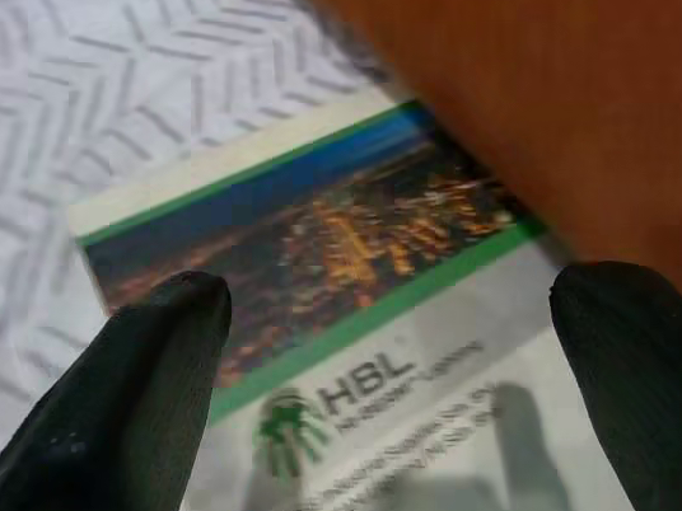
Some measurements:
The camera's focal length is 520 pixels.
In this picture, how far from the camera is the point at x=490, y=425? around 179 mm
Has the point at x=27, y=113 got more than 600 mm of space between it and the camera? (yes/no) no
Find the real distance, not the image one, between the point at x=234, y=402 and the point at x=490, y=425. around 90 mm
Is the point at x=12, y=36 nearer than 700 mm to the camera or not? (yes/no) yes
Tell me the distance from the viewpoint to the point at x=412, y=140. around 233 mm
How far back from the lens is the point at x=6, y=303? around 201 mm
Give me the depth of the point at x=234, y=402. around 182 mm
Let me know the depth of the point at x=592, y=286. around 84 mm
